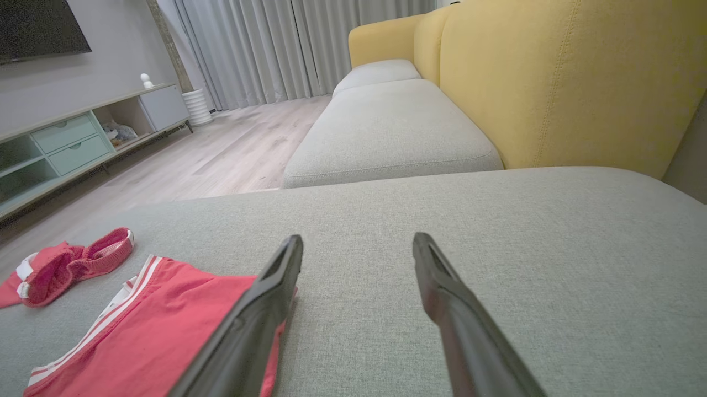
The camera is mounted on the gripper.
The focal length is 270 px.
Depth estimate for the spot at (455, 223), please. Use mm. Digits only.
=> 351
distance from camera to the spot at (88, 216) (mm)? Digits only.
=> 1513
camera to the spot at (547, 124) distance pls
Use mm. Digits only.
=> 534
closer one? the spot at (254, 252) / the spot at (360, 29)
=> spot at (254, 252)
